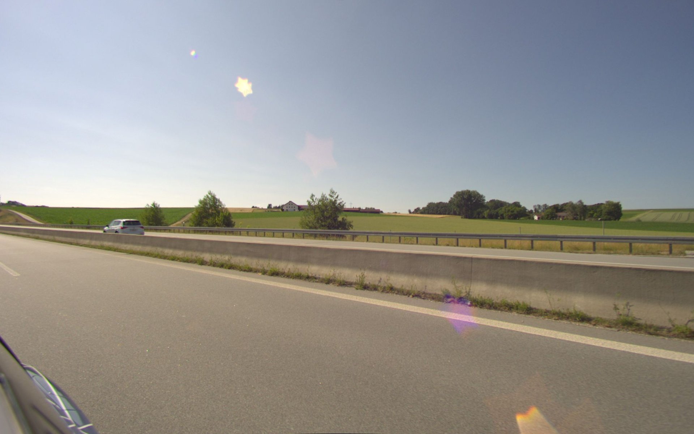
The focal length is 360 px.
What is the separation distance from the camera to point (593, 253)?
1661 cm

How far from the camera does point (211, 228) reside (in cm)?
4627

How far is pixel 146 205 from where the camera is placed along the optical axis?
6131cm

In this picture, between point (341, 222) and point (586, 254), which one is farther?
point (341, 222)

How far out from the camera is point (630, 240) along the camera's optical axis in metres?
16.0

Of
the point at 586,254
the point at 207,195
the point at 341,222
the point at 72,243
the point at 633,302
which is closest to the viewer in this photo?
the point at 633,302

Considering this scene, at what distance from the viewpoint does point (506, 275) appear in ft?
19.7

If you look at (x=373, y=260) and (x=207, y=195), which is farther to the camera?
(x=207, y=195)

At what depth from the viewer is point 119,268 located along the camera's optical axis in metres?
11.4

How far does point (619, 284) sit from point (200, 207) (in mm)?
49359

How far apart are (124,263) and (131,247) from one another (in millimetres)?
4705

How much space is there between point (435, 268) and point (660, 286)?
3217 millimetres

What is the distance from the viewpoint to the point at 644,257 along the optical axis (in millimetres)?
14712

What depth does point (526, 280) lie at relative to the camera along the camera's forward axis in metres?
5.79

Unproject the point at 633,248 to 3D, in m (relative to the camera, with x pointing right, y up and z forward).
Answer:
(14.39, -1.58, 17.78)

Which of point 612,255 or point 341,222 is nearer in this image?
point 612,255

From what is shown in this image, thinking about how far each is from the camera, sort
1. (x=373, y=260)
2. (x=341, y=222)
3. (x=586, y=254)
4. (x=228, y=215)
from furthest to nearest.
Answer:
(x=228, y=215) → (x=341, y=222) → (x=586, y=254) → (x=373, y=260)

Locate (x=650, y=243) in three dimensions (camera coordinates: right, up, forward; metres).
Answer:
(13.23, -1.14, 15.47)

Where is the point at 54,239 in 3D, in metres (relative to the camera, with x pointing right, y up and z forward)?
(-21.28, -1.72, 26.75)

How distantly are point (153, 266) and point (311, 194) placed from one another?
25240 mm

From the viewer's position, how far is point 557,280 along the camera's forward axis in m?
5.51

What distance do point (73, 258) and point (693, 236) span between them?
25.1 m

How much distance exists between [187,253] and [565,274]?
39.3ft
